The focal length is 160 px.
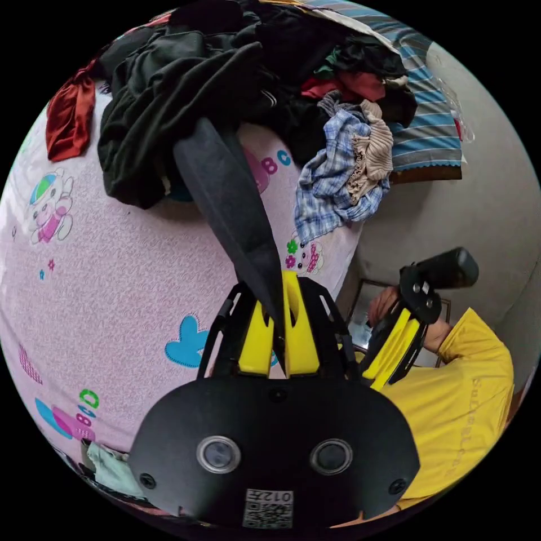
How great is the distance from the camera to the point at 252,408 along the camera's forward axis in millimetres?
42

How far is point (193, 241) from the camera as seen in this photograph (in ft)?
0.763

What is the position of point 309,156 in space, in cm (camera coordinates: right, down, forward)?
(9.6, -30.4, 33.5)

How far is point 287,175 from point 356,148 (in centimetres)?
21.9

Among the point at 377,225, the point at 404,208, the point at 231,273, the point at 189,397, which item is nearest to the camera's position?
the point at 189,397

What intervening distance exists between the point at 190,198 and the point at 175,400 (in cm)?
25.9

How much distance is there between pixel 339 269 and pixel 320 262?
0.119 meters

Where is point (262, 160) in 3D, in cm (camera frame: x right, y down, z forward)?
(-2.1, -25.4, 29.9)

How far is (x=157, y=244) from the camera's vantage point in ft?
0.645

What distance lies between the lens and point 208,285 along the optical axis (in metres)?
0.256

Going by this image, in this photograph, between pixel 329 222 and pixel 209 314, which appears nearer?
pixel 209 314

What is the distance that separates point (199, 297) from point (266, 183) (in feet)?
0.879

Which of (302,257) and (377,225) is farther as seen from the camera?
(377,225)

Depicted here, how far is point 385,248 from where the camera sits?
199.7 cm

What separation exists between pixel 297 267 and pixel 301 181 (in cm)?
22.0

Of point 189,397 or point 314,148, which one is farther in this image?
point 314,148

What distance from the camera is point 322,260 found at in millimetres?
449

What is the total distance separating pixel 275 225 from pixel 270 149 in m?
0.191

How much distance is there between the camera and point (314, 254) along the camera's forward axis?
1.399 feet

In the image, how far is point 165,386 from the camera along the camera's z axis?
0.206 meters

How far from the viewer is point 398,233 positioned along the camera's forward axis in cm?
165.0

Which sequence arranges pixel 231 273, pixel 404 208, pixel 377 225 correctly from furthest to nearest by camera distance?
pixel 377 225 → pixel 404 208 → pixel 231 273

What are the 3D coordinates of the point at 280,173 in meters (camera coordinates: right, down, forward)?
(0.019, -0.239, 0.332)
